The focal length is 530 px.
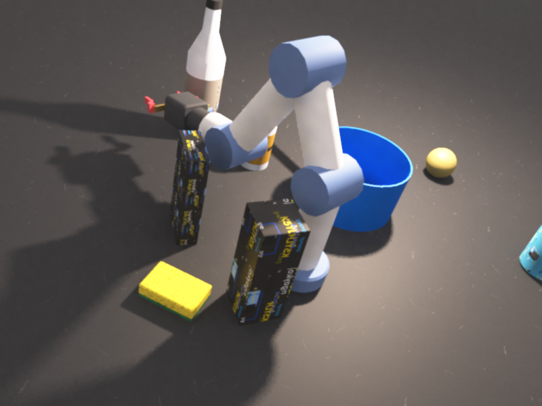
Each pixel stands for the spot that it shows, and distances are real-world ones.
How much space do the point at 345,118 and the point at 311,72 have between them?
0.696 meters

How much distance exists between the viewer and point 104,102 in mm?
1199

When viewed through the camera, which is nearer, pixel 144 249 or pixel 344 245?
pixel 144 249

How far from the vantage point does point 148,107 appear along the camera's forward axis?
38.68 inches

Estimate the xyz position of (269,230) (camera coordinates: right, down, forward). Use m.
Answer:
(-0.002, 0.036, 0.693)

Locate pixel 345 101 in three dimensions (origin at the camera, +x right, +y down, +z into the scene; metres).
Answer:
(0.204, -0.280, 1.453)

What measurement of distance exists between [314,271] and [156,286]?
25.7cm

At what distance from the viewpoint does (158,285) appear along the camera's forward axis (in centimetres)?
79.4

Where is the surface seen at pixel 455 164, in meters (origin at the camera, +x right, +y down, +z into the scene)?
(0.422, -0.089, 1.210)

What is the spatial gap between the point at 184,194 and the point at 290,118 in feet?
1.831

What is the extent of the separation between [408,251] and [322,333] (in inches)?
11.44

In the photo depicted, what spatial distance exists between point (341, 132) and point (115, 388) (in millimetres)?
671

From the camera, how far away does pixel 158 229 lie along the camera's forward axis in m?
0.921

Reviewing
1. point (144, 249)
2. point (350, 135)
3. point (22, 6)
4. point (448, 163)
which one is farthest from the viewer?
point (22, 6)

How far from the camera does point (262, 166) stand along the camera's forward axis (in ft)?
3.660

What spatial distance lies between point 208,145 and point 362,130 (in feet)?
1.194

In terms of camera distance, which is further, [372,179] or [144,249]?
[372,179]

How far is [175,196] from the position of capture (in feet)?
2.936

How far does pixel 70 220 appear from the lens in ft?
2.933

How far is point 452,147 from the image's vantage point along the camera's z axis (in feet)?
4.515

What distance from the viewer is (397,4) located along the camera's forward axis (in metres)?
2.265

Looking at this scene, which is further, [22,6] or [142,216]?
[22,6]

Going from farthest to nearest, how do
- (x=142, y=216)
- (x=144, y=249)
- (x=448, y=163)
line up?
(x=448, y=163), (x=142, y=216), (x=144, y=249)
